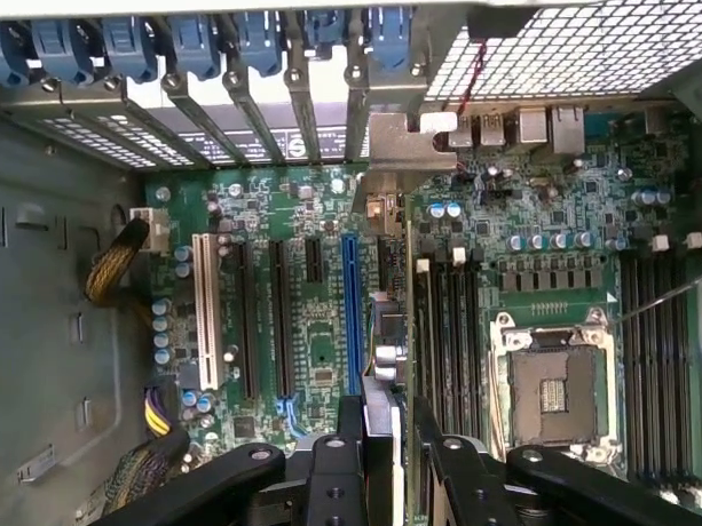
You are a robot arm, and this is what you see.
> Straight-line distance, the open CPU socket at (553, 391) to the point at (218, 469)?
About 22.7 cm
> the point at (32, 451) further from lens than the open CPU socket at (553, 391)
No
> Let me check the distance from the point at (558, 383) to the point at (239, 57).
About 23.9 cm
